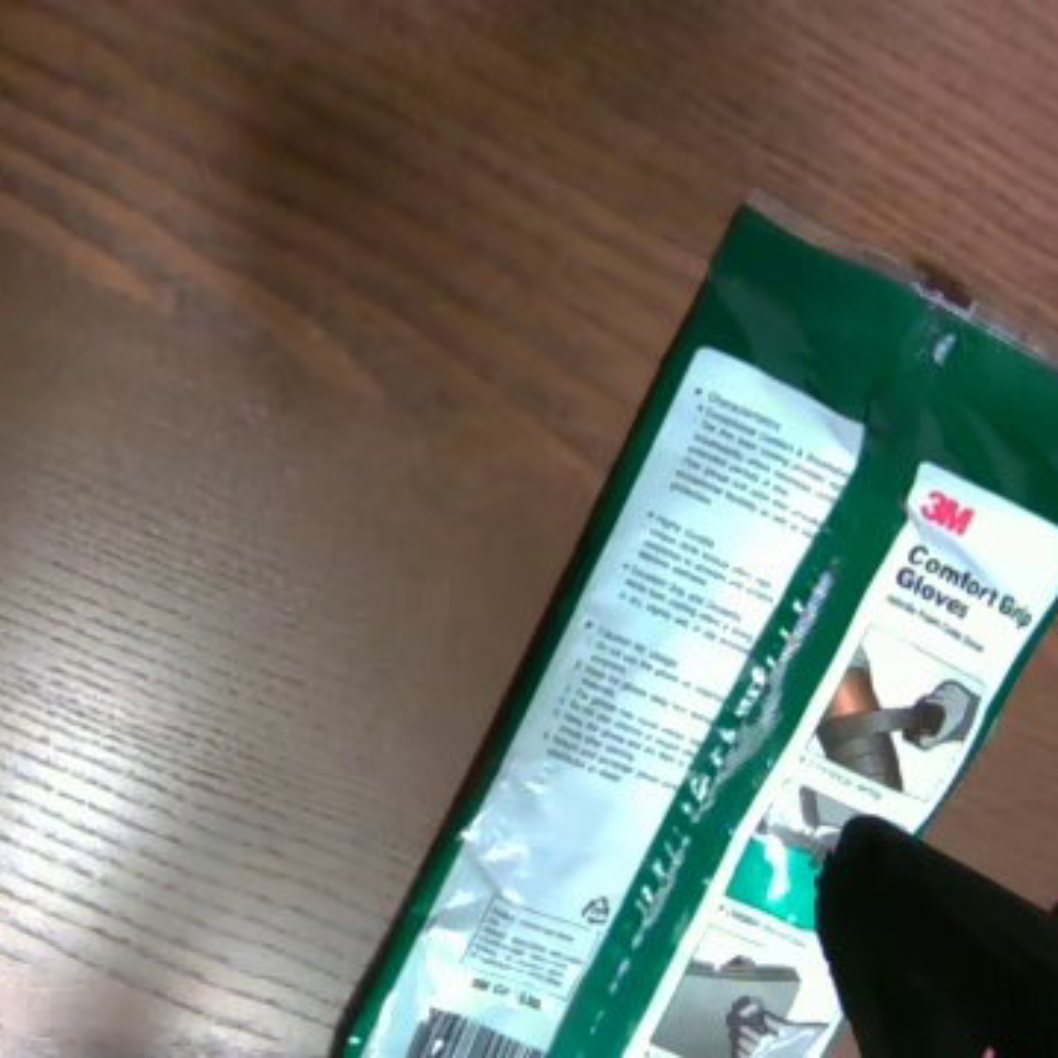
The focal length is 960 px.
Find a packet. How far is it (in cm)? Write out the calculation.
Position in the image: (871, 456)
Opposite edges: (543, 620), (929, 809)
Apparent span = sqrt((929 - 543)^2 + (809 - 620)^2) = 430 px
True span: about 12.5 cm
Distance = focal length * true span / apparent span = 960 * 12.5 / 430 = 27.9 cm
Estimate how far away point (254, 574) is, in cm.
25.5
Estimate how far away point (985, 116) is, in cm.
25.9
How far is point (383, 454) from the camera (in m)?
0.254
